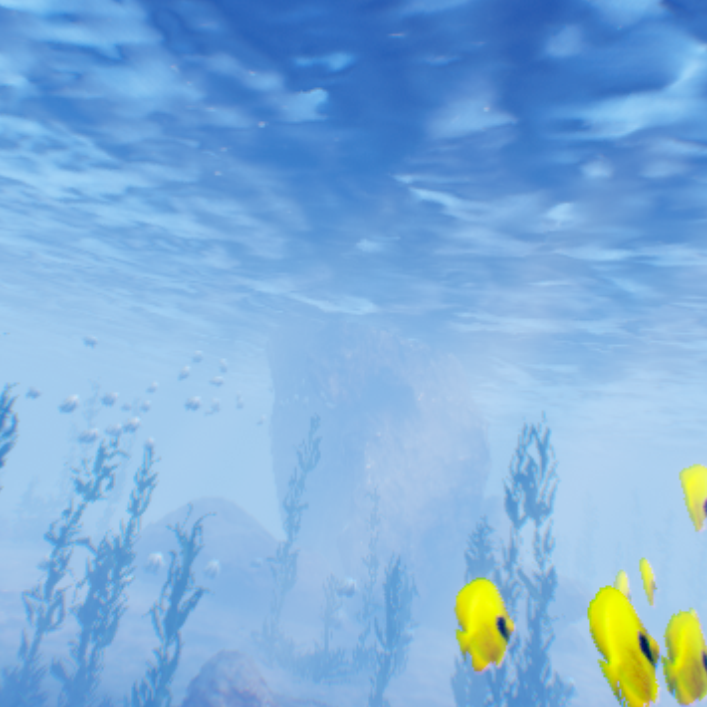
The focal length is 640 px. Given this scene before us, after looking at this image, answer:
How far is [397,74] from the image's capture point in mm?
11123

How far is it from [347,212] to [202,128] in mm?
4952

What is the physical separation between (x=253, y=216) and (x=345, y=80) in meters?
8.26

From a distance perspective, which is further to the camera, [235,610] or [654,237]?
[235,610]

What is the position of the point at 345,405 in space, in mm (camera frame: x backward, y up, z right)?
(-30799, -2279, -350)

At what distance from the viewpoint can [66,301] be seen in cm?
3752

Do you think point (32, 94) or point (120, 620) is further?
point (120, 620)

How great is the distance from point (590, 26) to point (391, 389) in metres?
22.9

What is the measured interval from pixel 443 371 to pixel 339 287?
10047 mm

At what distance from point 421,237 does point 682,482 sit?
14.1 m

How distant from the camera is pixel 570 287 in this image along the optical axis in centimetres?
2101

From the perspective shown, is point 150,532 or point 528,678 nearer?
point 528,678

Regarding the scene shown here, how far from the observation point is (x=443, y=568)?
31.3 m

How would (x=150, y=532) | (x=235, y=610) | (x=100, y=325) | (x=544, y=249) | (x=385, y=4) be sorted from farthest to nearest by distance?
(x=100, y=325) > (x=150, y=532) > (x=235, y=610) > (x=544, y=249) > (x=385, y=4)

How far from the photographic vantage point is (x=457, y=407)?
1293 inches

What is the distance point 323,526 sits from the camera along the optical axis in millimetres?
32494

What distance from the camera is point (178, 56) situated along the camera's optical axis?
11671 mm

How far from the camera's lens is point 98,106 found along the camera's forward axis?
46.2 ft

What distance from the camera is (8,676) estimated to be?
15.0 m

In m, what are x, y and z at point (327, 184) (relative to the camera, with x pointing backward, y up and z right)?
(-16.18, 4.46, -0.66)

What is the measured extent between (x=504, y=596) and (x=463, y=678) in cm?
385

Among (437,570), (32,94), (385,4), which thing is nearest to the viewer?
(385,4)

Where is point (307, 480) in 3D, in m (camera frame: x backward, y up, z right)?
(-34.03, -6.36, -2.33)
